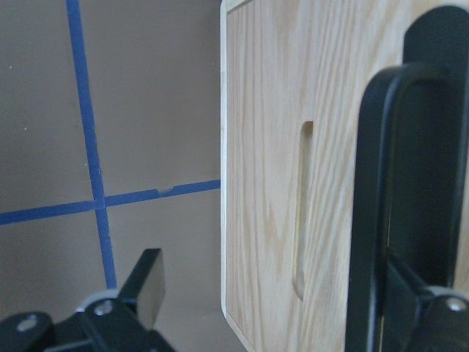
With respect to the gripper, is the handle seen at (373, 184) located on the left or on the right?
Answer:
Right
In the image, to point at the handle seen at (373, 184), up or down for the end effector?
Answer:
Up
